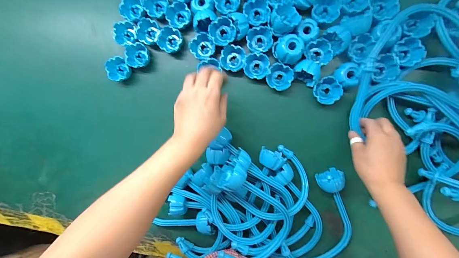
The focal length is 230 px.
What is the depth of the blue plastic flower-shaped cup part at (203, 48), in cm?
45.5
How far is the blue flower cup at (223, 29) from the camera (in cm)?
43.4
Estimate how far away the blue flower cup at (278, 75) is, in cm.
43.7
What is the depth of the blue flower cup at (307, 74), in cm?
41.6
